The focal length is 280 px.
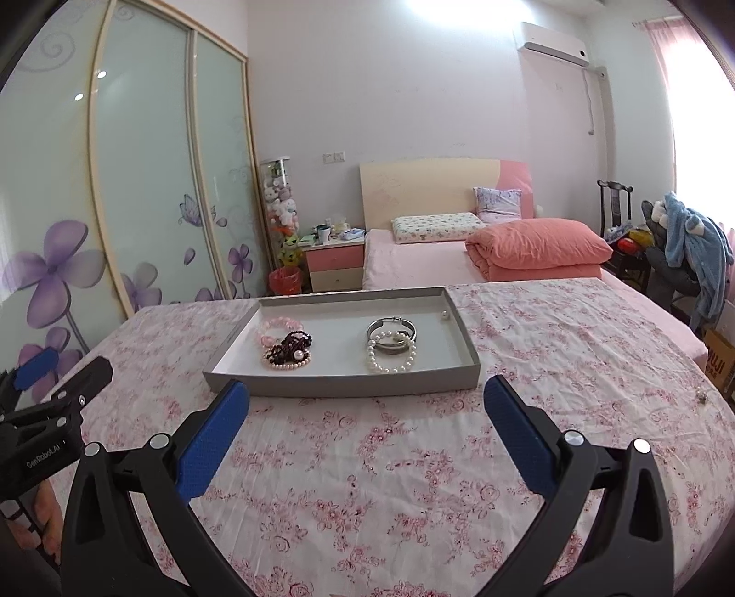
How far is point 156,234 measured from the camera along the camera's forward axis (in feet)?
3.519

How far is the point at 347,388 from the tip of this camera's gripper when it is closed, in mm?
171

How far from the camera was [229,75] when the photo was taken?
1514 millimetres

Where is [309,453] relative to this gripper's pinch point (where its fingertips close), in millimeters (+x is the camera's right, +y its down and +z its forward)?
(-55, 109, 104)

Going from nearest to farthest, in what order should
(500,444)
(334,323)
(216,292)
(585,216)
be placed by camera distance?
(500,444), (334,323), (216,292), (585,216)

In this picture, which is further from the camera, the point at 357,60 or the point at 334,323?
the point at 357,60

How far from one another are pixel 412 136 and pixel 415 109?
0.806 feet

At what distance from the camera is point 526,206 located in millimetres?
2079

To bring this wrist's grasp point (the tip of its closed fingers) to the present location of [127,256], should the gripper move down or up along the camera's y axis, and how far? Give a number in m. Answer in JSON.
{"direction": "up", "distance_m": 0.216}

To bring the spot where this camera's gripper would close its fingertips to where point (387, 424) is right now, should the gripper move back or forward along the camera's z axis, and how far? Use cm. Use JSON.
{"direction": "forward", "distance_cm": 13.1}

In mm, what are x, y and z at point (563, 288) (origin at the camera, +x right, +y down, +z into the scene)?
(398, -19, 475)

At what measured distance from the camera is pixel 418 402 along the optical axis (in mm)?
283

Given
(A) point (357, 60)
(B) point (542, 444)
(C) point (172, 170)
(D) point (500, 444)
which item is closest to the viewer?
(B) point (542, 444)

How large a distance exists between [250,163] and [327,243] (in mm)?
1001

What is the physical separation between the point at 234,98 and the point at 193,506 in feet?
8.125

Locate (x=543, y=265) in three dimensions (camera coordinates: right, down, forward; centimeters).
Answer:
(79.3, -14.6, 109.2)

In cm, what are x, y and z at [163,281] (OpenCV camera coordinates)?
(-99.5, -8.2, 112.7)

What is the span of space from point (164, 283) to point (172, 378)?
1080 mm

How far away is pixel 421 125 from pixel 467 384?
7.573 feet

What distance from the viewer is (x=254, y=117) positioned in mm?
1957

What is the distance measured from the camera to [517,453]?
73mm

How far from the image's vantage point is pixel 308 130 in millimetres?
2027

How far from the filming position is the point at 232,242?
180.2 cm

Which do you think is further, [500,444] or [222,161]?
[222,161]

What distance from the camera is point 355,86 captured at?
1859 millimetres

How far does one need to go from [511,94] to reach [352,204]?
1818 mm

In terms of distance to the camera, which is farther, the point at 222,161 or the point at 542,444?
the point at 222,161
